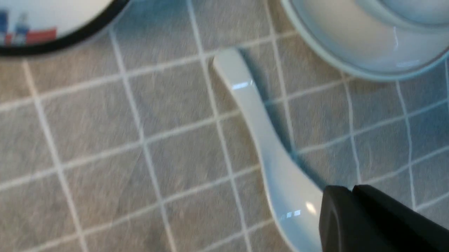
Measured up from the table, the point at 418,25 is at 4 centimeters.
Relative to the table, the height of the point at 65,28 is 5 centimeters.
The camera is 20 centimeters above the table.
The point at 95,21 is 5 centimeters above the table.
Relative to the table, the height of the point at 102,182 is 0 centimeters.
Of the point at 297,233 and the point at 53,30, the point at 53,30 is higher.
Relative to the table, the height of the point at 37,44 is 5 centimeters.
